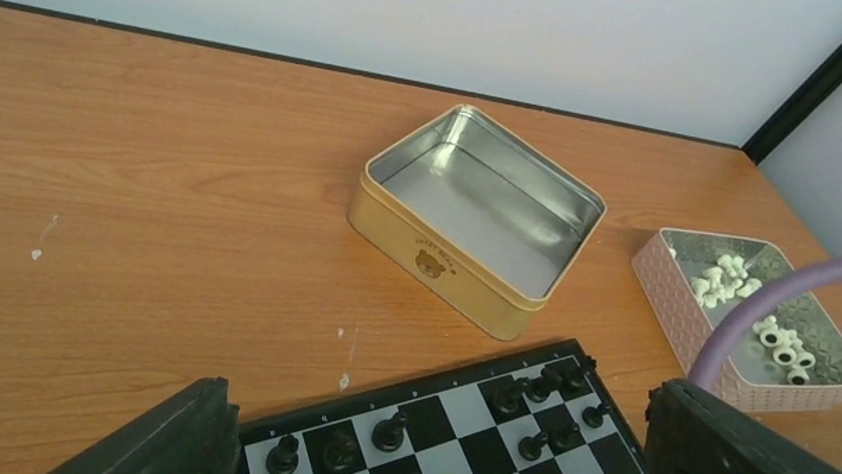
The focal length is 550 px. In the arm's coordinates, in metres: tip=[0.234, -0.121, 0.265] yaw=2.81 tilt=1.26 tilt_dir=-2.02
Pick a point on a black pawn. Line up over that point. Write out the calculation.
Black pawn: pixel (283, 455)
Where the gripper would land: below the picture
Offset right in the picture ~ -0.009 m
Offset up in the picture ~ 0.077 m
Picture right, in the arm's axes = (cos(yaw), sin(yaw)) = (cos(2.81), sin(2.81)) = (-0.946, 0.326)
Picture up, in the arm's axes = (-sin(yaw), cos(yaw)) = (-0.326, -0.946)
Move = offset right * picture right + offset up * picture up = -0.009 * (-0.946, 0.326) + 0.077 * (-0.326, -0.946) = (-0.017, -0.076) m
Target = tip + move = (0.234, -0.121) + (-0.017, -0.076) = (0.217, -0.197) m
Distance to move = sqrt((-0.017)**2 + (-0.076)**2) = 0.078 m
Lined up to begin with (within 0.02 m)? 0.078 >= 0.02, so no
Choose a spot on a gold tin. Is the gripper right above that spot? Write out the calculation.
Gold tin: pixel (488, 222)
Where the gripper would land: below the picture
Offset right in the picture ~ 0.141 m
Offset up in the picture ~ 0.338 m
Picture right, in the arm's axes = (cos(yaw), sin(yaw)) = (cos(2.81), sin(2.81)) = (-0.946, 0.326)
Picture up, in the arm's axes = (-sin(yaw), cos(yaw)) = (-0.326, -0.946)
Move = offset right * picture right + offset up * picture up = 0.141 * (-0.946, 0.326) + 0.338 * (-0.326, -0.946) = (-0.244, -0.274) m
Target = tip + move = (0.234, -0.121) + (-0.244, -0.274) = (-0.010, -0.395) m
Distance to move = sqrt((-0.244)**2 + (-0.274)**2) = 0.367 m
Lined up (within 0.02 m)? 0.367 >= 0.02, so no
